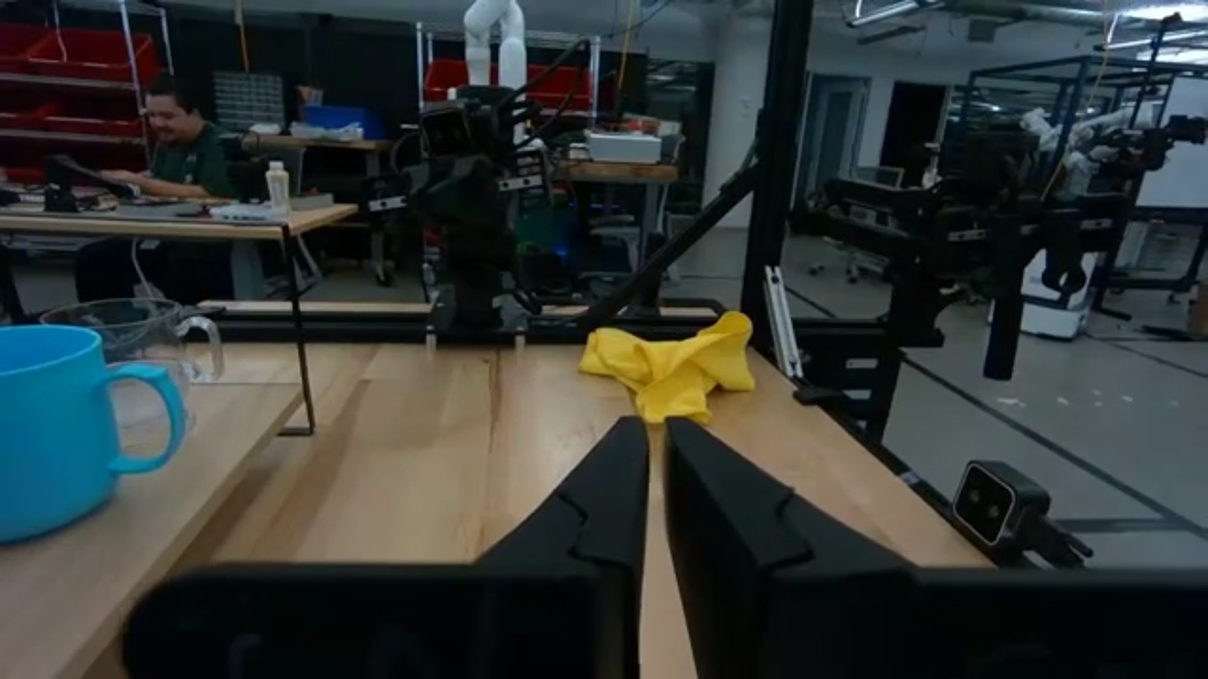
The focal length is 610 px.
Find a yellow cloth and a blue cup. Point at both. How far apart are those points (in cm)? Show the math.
Yellow cloth: at (672, 370), depth ≈ 60.1 cm
Blue cup: at (65, 463), depth ≈ 31.1 cm
Gap in the image plane ≈ 34.5 cm
Depth gap = 60.1 - 31.1 = 29.0 cm
Distance = sqrt(gap in the image plane^2 + depth gap^2) = sqrt(34.5^2 + 29.0^2) = 45.1 cm
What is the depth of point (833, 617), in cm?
4.7
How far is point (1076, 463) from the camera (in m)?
2.35
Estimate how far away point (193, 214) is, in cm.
225.6
